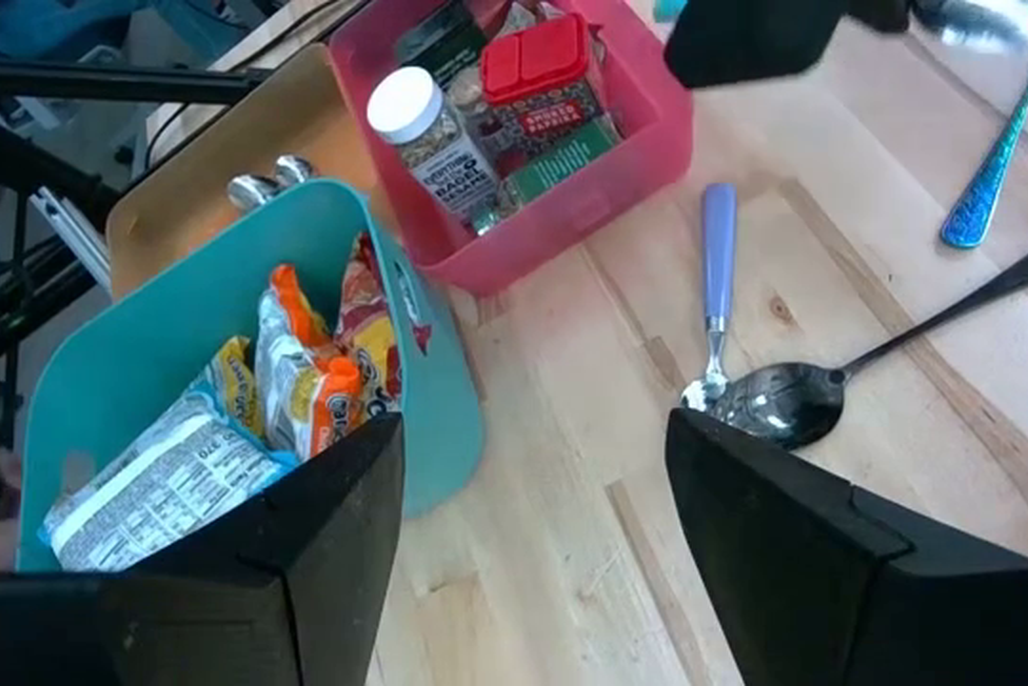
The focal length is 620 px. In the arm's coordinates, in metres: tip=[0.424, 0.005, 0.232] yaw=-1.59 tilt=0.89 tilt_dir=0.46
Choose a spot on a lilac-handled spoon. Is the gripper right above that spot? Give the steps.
Lilac-handled spoon: at (718, 248)
Spot straight below the gripper: (754, 550)
Gap right in the picture: about 0.007 m (as if seen from straight overhead; perspective puts the point's pixel left of the landing spot)
Gap up in the picture: about 0.163 m
Picture right, in the arm's axes = (cos(yaw), sin(yaw)) = (cos(-1.59), sin(-1.59)) = (-0.019, -1.000)
Picture up, in the arm's axes = (-sin(yaw), cos(yaw)) = (1.000, -0.019)
Move = gap right * picture right + gap up * picture up = 0.007 * (-0.019, -1.000) + 0.163 * (1.000, -0.019) = (0.163, -0.010) m
New position = tip + move = (0.424, 0.005) + (0.163, -0.010) = (0.587, -0.005) m
Length of the move = sqrt(0.163^2 + (-0.010)^2) = 0.163 m
Lined up (within 0.02 m)? 0.163 >= 0.02, so no
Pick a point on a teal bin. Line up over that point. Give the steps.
Teal bin: at (197, 286)
Spot straight below the gripper: (754, 550)
Gap right in the picture: about -0.297 m
Gap up in the picture: about 0.164 m
Picture right, in the arm's axes = (cos(yaw), sin(yaw)) = (cos(-1.59), sin(-1.59)) = (-0.019, -1.000)
Picture up, in the arm's axes = (-sin(yaw), cos(yaw)) = (1.000, -0.019)
Move = gap right * picture right + gap up * picture up = -0.297 * (-0.019, -1.000) + 0.164 * (1.000, -0.019) = (0.170, 0.294) m
New position = tip + move = (0.424, 0.005) + (0.170, 0.294) = (0.594, 0.299) m
Length of the move = sqrt(0.170^2 + 0.294^2) = 0.340 m
Lined up already (within 0.02 m)? 0.340 >= 0.02, so no
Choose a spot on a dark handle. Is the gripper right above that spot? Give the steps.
Dark handle: at (977, 302)
Spot straight below the gripper: (754, 550)
Gap right in the picture: about 0.118 m
Gap up in the picture: about 0.109 m
Picture right, in the arm's axes = (cos(yaw), sin(yaw)) = (cos(-1.59), sin(-1.59)) = (-0.019, -1.000)
Picture up, in the arm's axes = (-sin(yaw), cos(yaw)) = (1.000, -0.019)
Move = gap right * picture right + gap up * picture up = 0.118 * (-0.019, -1.000) + 0.109 * (1.000, -0.019) = (0.107, -0.120) m
New position = tip + move = (0.424, 0.005) + (0.107, -0.120) = (0.531, -0.115) m
Length of the move = sqrt(0.107^2 + (-0.120)^2) = 0.161 m
Lined up (within 0.02 m)? 0.161 >= 0.02, so no
